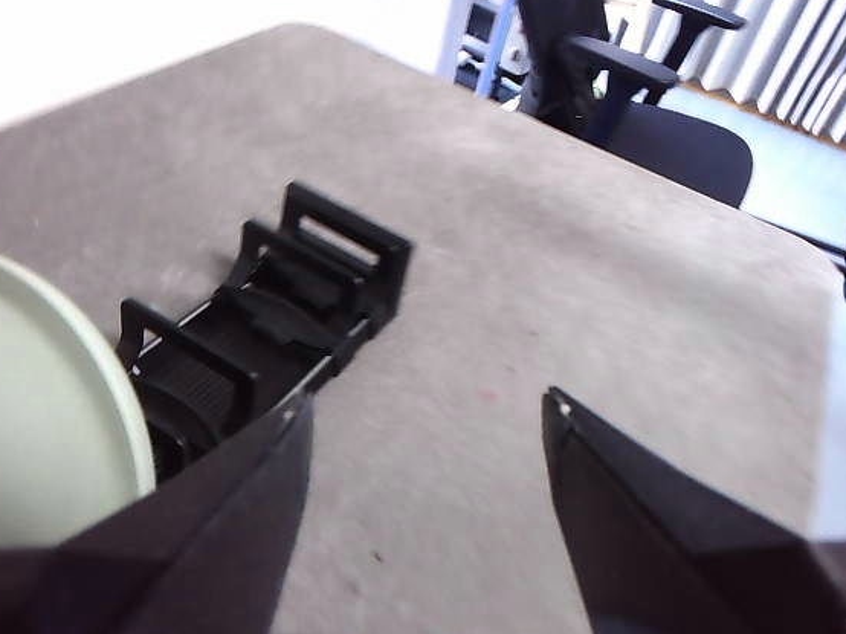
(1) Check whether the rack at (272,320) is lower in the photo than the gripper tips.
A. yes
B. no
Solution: B
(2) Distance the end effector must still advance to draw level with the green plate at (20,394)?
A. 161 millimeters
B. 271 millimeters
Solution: A
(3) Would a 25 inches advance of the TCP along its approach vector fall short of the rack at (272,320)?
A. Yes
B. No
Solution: B
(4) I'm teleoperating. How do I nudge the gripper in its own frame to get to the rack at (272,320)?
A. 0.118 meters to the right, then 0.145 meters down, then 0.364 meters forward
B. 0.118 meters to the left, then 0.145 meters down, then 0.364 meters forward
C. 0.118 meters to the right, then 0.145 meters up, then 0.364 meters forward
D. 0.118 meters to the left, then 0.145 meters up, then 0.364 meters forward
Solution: B
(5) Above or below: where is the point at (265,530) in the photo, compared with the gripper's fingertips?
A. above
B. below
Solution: B
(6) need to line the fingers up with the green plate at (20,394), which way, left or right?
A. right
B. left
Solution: B
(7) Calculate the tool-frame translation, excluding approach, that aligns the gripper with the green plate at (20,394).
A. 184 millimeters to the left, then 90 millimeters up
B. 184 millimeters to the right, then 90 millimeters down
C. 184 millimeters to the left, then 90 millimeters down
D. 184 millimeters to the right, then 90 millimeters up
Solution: C
